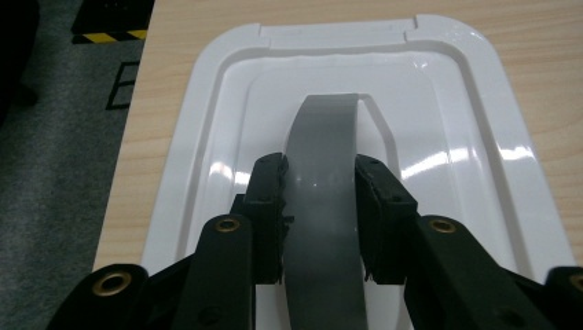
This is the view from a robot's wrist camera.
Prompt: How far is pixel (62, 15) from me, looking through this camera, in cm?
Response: ~119.8 cm.

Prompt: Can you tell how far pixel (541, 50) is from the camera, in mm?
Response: ~175 mm.

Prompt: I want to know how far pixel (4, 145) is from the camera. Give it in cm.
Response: ~94.6 cm.

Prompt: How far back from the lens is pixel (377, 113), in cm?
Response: ~15.7 cm.

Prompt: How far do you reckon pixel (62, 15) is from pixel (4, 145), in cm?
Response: ~59.7 cm.

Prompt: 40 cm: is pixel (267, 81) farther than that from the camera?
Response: No.

